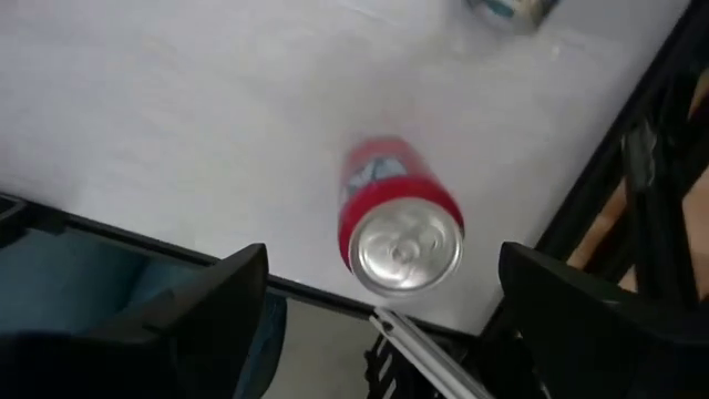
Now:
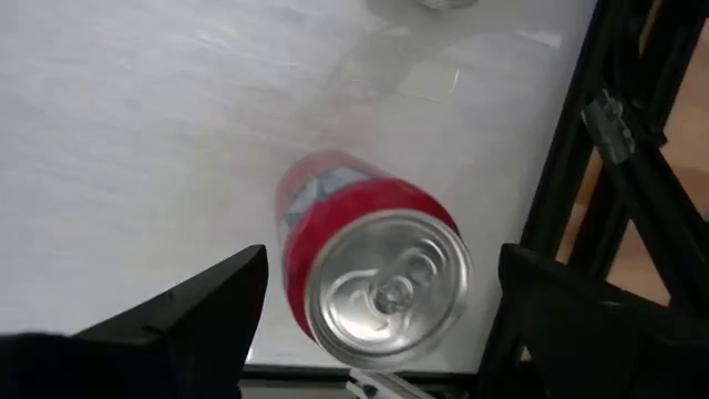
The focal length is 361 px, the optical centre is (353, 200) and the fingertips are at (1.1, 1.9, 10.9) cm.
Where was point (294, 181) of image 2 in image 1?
[357, 157]
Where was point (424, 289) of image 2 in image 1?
[428, 255]
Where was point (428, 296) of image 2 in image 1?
[430, 259]
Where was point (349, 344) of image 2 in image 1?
[372, 278]
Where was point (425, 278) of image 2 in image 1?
[430, 248]
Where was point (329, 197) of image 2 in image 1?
[377, 182]
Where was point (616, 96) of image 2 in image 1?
[654, 131]
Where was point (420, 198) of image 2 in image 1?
[439, 196]
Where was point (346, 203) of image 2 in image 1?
[387, 188]
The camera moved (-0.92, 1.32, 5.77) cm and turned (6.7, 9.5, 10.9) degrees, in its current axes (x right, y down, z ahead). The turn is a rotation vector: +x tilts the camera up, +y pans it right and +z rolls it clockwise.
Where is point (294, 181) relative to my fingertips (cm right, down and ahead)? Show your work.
Same point in image 1: (357, 157)
Lens distortion: small, but the shift is too small to rely on once the turn is undone
Depth by eye ≈ 21.7 cm
Right of the camera = (x - centre x) * depth / focal length = (294 - 353) * 21.7 / 361 = -3.5 cm
Down from the camera = (y - centre y) * depth / focal length = (181 - 200) * 21.7 / 361 = -1.1 cm
From the fingertips = (right, down, depth) - fingertips = (-3.5, -1.1, 21.7) - (1.1, 1.9, 10.9) = (-4.6, -3.0, 10.8) cm
Between the fingers? no
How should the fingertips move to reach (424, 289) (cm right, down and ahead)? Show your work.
Same point in image 1: (428, 255)
Lens distortion: small
Corrected for the turn = (428, 255) rotated by (-6.7, -9.5, -10.9) degrees = (381, 288)
Parallax in x = 381 - 424 = -43 px
Pixels from centre = 381 - 353 = 28 px
Depth = (focal length * move right - pixels from centre * move ahead) / parallax = (361 * (-0.92) - 28 * 5.77) / (-43) = (-332.12 - 161.56) / (-43) = -493.68 / (-43) = 11.5 cm
Right of the camera = (x - centre x) * depth / focal length = (424 - 353) * 11.5 / 361 = 2.3 cm
Down from the camera = (y - centre y) * depth / focal length = (289 - 200) * 11.5 / 361 = 2.8 cm
From the fingertips = (right, down, depth) - fingertips = (2.3, 2.8, 11.5) - (1.1, 1.9, 10.9) = (1.2, 0.9, 0.6) cm
Between the fingers? maybe
